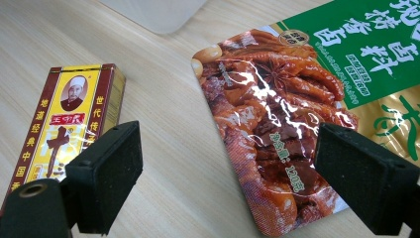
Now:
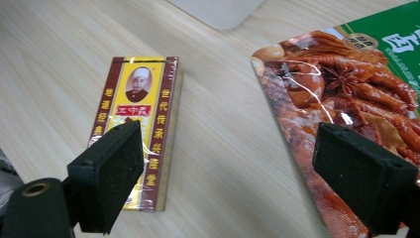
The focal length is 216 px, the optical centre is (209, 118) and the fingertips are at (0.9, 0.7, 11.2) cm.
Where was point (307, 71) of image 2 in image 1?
[242, 69]
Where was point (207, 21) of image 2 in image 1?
[149, 27]
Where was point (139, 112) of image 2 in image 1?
[73, 120]
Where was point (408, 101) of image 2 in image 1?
[335, 92]
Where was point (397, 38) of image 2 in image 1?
[327, 32]
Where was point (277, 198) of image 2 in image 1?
[212, 197]
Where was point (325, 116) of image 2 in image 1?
[258, 112]
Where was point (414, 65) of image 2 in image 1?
[341, 57]
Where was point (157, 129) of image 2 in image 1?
[89, 136]
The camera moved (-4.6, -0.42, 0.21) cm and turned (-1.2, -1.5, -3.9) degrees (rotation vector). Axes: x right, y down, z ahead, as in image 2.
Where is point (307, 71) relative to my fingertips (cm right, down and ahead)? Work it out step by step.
Same point in image 1: (242, 69)
Lens distortion: small
Without the rotation = (242, 69) rotated by (1.2, 1.5, 3.9) degrees = (251, 67)
Shift in x = 251 - 307 = -56 px
Pixels from centre = 251 - 209 = 42 px
Depth = (focal length * move right - pixels from centre * move ahead) / shift = (216 * (-4.6) - 42 * 0.21) / (-56) = (-993.6 - 8.82) / (-56) = -1002.42 / (-56) = 17.9 cm
Right of the camera = (x - centre x) * depth / focal length = (307 - 209) * 17.9 / 216 = 8.1 cm
Down from the camera = (y - centre y) * depth / focal length = (71 - 118) * 17.9 / 216 = -3.9 cm
Offset = (right, down, depth) - fingertips = (8.1, -3.9, 17.9) - (0.9, 0.7, 11.2) = (7.2, -4.6, 6.7) cm
If I closed now, would that point be between the fingertips? no
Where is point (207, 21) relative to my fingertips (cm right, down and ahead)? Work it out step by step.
Same point in image 1: (149, 27)
Lens distortion: small
Without the rotation = (149, 27) rotated by (1.2, 1.5, 3.9) degrees = (161, 19)
Shift in x = 161 - 207 = -46 px
Pixels from centre = 161 - 209 = -48 px
Depth = (focal length * move right - pixels from centre * move ahead) / shift = (216 * (-4.6) - (-48) * 0.21) / (-46) = (-993.6 - (-10.08)) / (-46) = -983.52 / (-46) = 21.4 cm
Right of the camera = (x - centre x) * depth / focal length = (207 - 209) * 21.4 / 216 = -0.2 cm
Down from the camera = (y - centre y) * depth / focal length = (21 - 118) * 21.4 / 216 = -9.6 cm
Offset = (right, down, depth) - fingertips = (-0.2, -9.6, 21.4) - (0.9, 0.7, 11.2) = (-1.1, -10.3, 10.2) cm
If I closed now, would that point be between the fingertips? no
